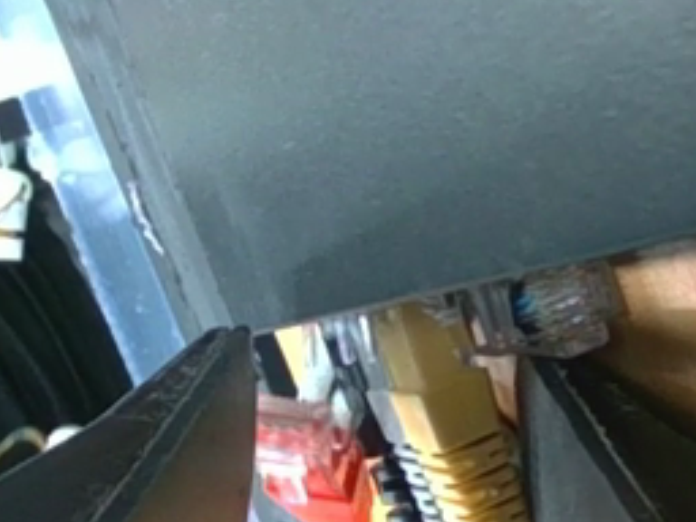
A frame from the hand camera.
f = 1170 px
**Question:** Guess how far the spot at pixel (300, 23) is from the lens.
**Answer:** about 10.2 centimetres

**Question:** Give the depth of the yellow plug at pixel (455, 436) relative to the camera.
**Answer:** about 13.6 centimetres

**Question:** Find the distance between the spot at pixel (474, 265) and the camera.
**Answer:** about 8.5 centimetres

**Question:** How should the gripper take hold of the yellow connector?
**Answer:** Gently, by its sides.

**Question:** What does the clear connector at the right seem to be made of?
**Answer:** It seems to be made of transparent plastic.

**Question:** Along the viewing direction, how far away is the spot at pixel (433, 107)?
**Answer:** about 8.2 centimetres

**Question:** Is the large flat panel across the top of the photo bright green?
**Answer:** No, the large flat panel is dark grey.

